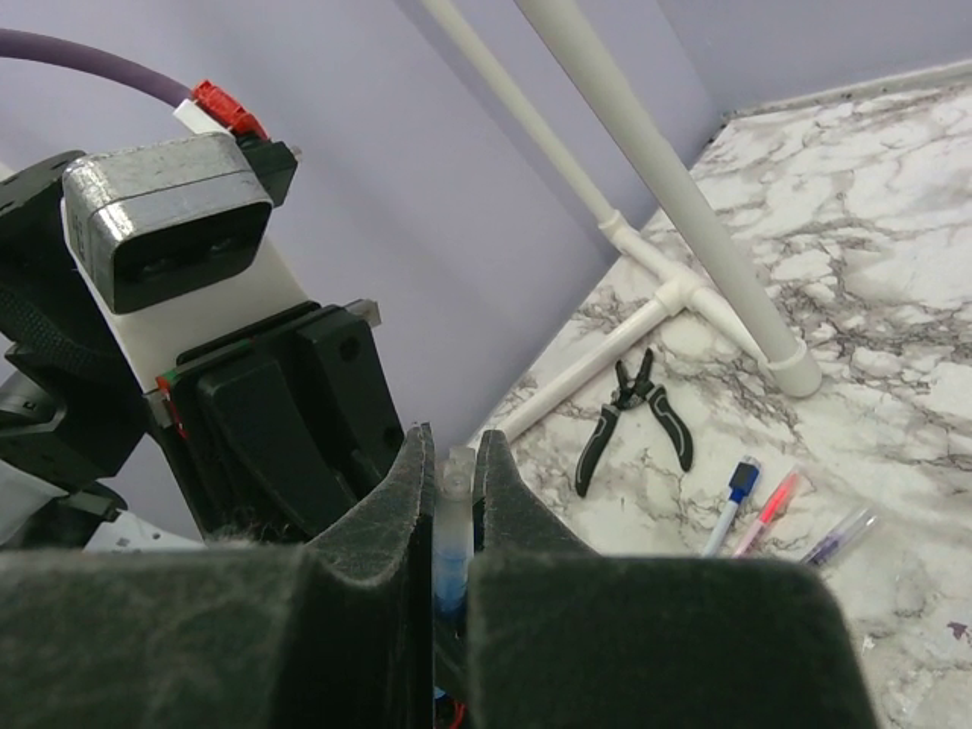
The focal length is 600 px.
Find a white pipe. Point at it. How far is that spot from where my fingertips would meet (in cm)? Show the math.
Where the fingertips would meet: pixel (467, 447), depth ≈ 14.9 cm
White pipe: pixel (700, 220), depth ≈ 38.0 cm
Ahead = object depth − fingertip depth = 38.0 − 14.9 = 23.1 cm
Right of the fingertips ≈ 14.1 cm
Down from the fingertips ≈ -11.4 cm
Total distance = √(ahead² + right² + down²) = √(23.1² + 14.1² + (-11.4)²) = 29.4 cm
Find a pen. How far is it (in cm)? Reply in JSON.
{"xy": [858, 520], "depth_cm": 39.0}
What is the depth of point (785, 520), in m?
0.428
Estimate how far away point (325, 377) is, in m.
0.180
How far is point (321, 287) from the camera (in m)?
0.682
